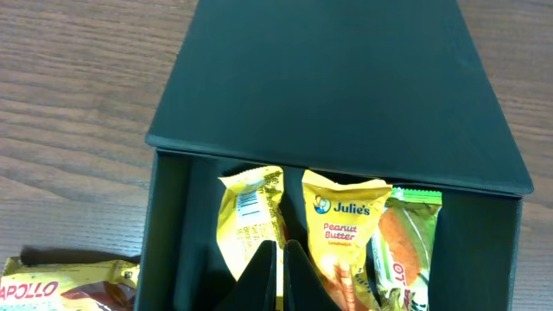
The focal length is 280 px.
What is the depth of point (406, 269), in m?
0.187
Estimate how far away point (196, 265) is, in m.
0.209
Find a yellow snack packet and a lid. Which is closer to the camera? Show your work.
Yellow snack packet: pixel (87, 286), depth ≈ 18.3 cm
Lid: pixel (334, 85), depth ≈ 16.0 cm
Compare the depths: 16.0 < 18.3
Closer: lid
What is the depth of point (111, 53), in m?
0.213
